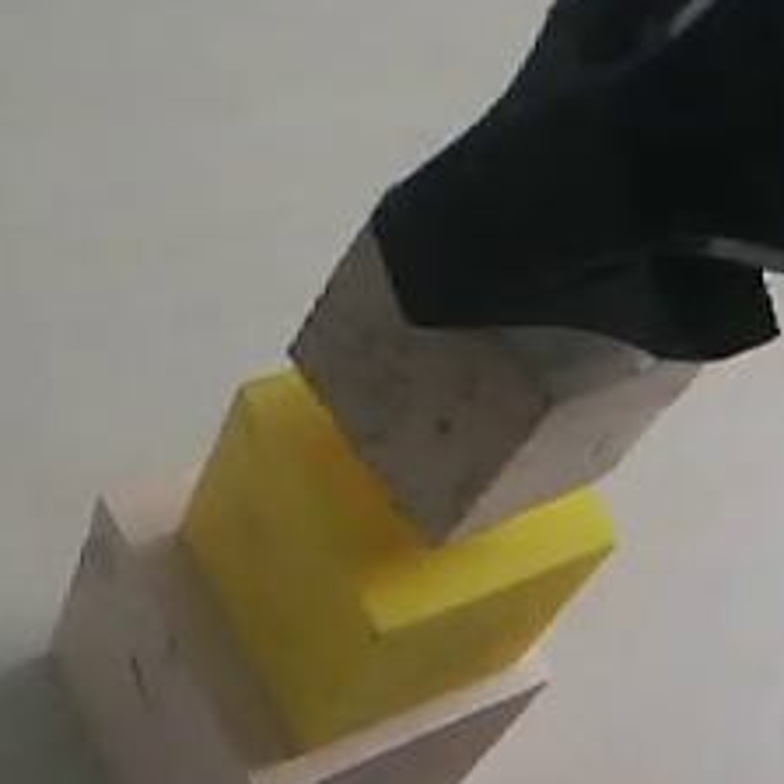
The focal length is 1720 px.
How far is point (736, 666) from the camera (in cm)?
53.1
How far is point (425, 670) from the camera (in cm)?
36.7
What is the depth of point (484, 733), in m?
0.421
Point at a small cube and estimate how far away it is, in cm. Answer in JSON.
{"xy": [369, 624], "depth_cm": 33.0}
